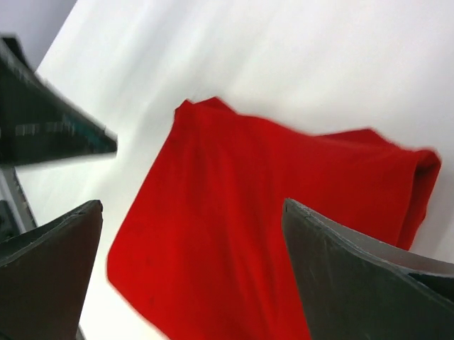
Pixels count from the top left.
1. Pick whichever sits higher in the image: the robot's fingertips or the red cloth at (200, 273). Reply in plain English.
In the image, the robot's fingertips appear higher than the red cloth at (200, 273).
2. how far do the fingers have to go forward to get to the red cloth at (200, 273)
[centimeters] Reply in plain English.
Along where the gripper points, the separation between its tips and the red cloth at (200, 273) is 1.7 centimeters.
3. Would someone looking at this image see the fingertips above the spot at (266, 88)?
No.
